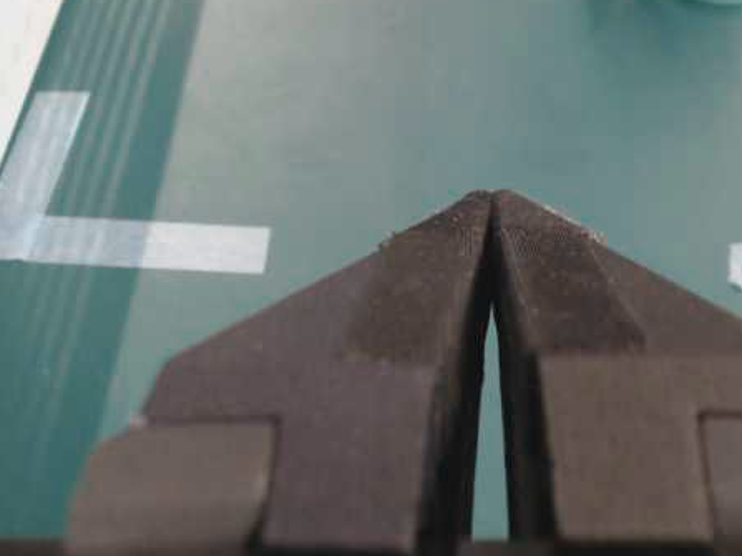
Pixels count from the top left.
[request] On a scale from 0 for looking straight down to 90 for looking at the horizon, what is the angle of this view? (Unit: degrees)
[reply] 37
